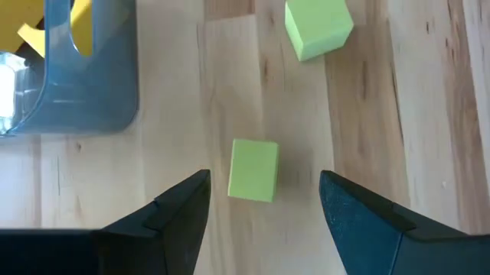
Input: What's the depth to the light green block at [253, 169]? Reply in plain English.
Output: In this image, the depth of the light green block at [253, 169] is roughly 14.8 centimetres.
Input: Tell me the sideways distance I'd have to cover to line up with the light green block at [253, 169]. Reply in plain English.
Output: Laterally, the light green block at [253, 169] lies away from the gripper tips by 0.7 centimetres left.
